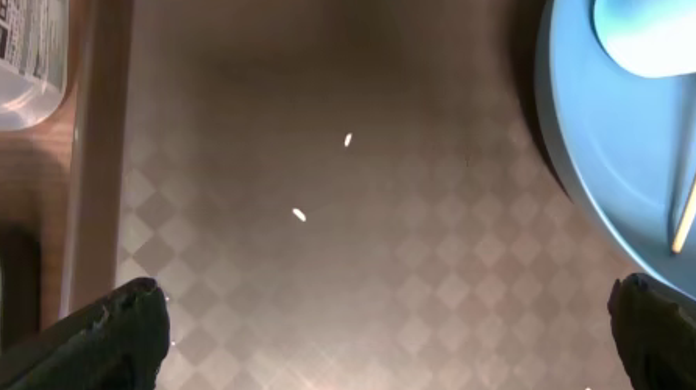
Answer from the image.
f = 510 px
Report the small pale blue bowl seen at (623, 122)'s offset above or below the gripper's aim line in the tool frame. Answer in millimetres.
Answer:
36 mm down.
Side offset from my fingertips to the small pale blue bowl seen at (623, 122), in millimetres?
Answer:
117 mm to the right.
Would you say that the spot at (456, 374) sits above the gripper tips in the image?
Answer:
No.
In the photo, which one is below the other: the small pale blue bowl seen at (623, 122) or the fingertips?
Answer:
The fingertips.
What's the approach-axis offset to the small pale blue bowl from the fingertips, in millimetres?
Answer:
152 mm.
